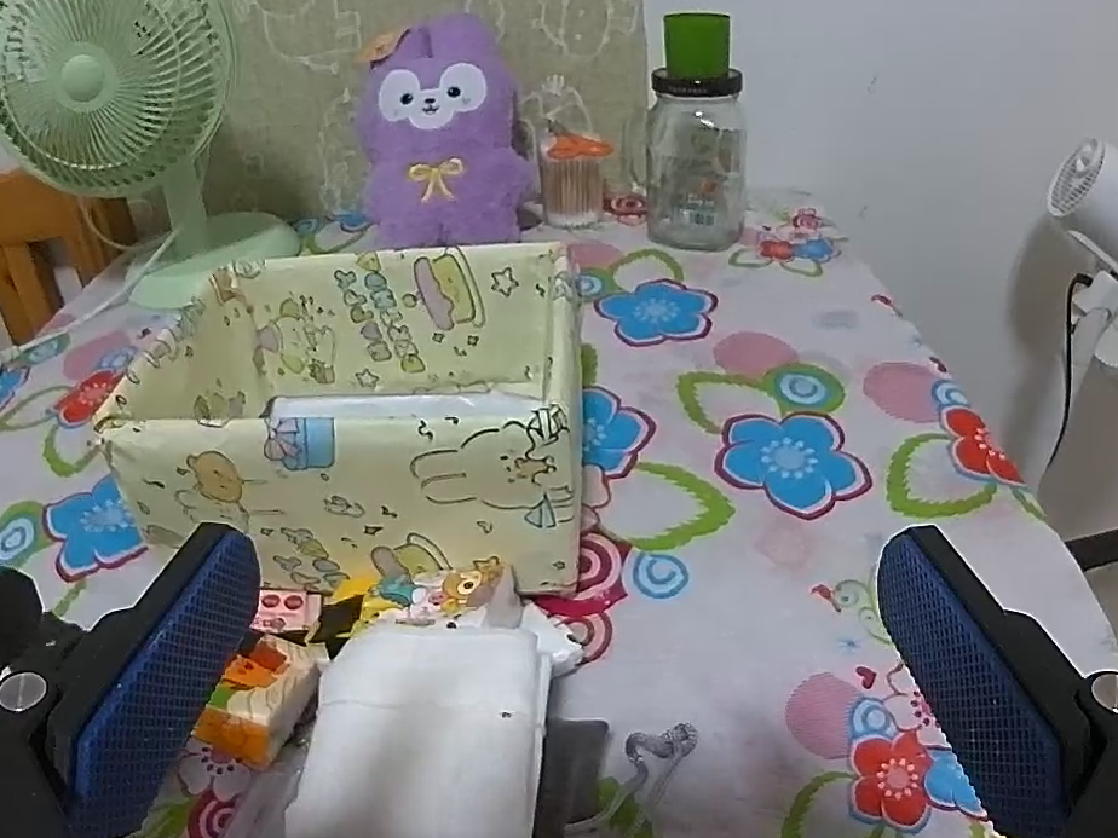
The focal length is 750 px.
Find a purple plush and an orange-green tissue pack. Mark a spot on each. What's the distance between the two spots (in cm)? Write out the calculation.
Purple plush: at (442, 150), depth: about 57.5 cm
Orange-green tissue pack: at (254, 700), depth: about 21.9 cm
Offset across the image: about 26.7 cm
Depth offset = 57.5 - 21.9 = 35.6 cm
Distance = sqrt(offset across the image^2 + depth offset^2) = sqrt(26.7^2 + 35.6^2) = 44.5 cm
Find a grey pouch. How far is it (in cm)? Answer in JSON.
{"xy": [575, 773], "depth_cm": 20.1}
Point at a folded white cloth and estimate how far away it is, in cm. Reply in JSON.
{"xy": [430, 749], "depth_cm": 18.3}
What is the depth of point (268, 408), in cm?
41.1
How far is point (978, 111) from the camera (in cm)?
67.5
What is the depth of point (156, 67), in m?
0.442
